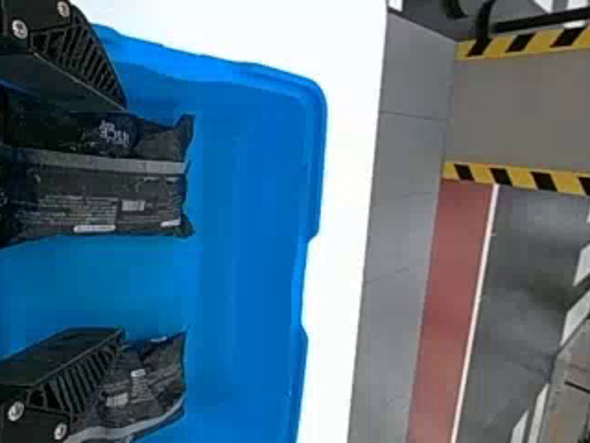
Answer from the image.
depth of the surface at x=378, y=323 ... 2.121m
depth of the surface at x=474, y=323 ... 3.172m
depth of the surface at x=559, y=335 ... 5.717m
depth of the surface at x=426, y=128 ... 2.088m
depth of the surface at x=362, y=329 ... 2.018m
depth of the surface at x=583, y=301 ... 6.627m
